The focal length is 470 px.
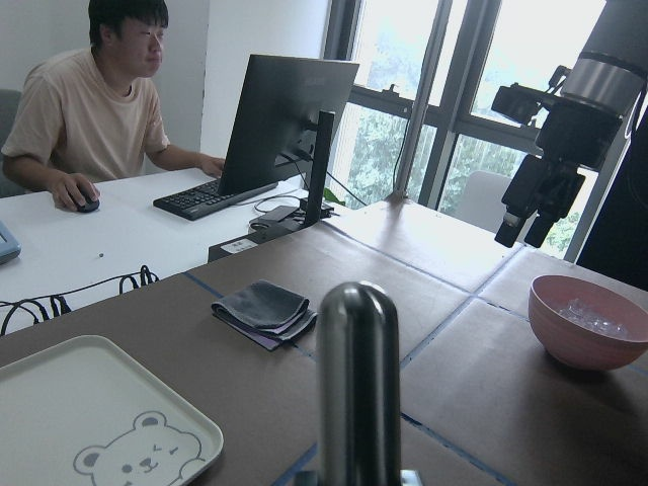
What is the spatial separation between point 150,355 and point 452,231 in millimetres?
877

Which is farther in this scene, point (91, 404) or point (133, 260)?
point (133, 260)

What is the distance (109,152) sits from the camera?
62.57 inches

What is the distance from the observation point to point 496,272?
1067mm

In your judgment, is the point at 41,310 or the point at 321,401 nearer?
the point at 321,401

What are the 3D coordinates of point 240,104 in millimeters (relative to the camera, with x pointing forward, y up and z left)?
(1006, 301, 179)

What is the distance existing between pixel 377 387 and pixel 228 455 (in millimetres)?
458

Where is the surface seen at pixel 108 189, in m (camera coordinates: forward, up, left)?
(1.396, 0.166, 0.639)

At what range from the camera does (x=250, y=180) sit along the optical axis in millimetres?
1177

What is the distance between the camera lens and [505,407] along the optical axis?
654 mm

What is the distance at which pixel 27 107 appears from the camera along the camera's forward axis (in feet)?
4.482

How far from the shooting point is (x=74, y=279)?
37.14 inches

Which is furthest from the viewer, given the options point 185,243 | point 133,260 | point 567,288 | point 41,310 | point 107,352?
point 185,243

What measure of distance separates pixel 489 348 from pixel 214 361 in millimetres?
447

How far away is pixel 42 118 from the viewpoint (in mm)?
1375

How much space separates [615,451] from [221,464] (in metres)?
0.503

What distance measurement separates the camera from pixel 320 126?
1222 millimetres

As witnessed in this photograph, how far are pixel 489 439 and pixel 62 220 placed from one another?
1082mm

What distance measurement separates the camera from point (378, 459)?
0.107 meters

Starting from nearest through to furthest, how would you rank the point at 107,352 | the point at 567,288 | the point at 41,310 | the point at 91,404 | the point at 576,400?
1. the point at 91,404
2. the point at 107,352
3. the point at 576,400
4. the point at 41,310
5. the point at 567,288

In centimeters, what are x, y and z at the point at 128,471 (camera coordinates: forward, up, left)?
(46.7, -22.4, 19.5)

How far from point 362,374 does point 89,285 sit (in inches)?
37.68

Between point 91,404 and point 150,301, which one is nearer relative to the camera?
point 91,404
